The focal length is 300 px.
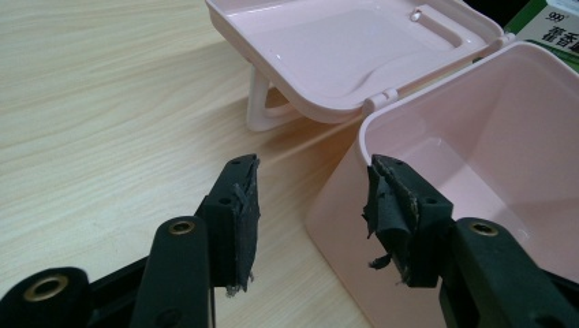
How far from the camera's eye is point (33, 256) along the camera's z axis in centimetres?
20.3

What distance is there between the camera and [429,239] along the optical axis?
0.076 metres

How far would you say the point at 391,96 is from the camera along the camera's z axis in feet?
0.559

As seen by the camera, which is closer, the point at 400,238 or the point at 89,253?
the point at 400,238

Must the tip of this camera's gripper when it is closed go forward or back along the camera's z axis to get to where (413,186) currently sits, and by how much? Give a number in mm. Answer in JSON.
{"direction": "back", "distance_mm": 30}

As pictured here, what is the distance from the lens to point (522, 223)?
30.2 cm

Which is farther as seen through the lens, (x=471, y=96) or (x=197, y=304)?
(x=471, y=96)

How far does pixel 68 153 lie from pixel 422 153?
341mm

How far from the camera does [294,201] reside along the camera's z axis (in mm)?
267

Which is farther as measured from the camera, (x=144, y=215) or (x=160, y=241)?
(x=144, y=215)

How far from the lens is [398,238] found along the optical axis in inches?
3.17

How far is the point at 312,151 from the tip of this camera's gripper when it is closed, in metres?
0.186

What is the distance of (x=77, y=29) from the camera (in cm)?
30.8

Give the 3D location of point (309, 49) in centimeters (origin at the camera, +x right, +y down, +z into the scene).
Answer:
(1.6, -9.0, 23.4)

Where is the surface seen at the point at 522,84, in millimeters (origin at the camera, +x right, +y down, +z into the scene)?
(203, -70, 256)

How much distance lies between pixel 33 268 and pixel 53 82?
0.555ft

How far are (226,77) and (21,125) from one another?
18.3cm

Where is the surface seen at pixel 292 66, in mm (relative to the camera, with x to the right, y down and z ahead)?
(2, -72, 218)

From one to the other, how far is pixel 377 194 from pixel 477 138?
276 mm

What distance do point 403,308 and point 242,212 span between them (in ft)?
0.505

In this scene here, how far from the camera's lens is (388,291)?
190 millimetres

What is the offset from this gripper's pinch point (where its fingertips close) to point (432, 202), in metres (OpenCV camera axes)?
(0.028, 0.003, -0.037)

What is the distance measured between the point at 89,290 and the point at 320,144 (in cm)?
26.0

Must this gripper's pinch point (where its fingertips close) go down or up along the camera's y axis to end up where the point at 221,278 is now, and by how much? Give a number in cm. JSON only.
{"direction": "down", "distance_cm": 2.3}

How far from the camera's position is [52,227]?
214 mm

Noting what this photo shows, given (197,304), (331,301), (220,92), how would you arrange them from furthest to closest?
(220,92) > (331,301) > (197,304)

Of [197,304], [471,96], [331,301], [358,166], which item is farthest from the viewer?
[471,96]
